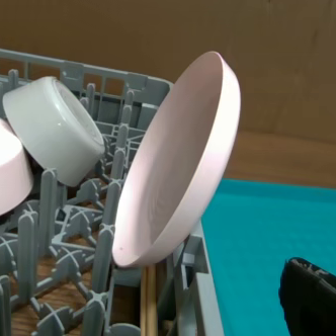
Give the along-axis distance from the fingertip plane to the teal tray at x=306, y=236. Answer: Roughly 234 millimetres
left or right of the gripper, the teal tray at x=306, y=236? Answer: Right
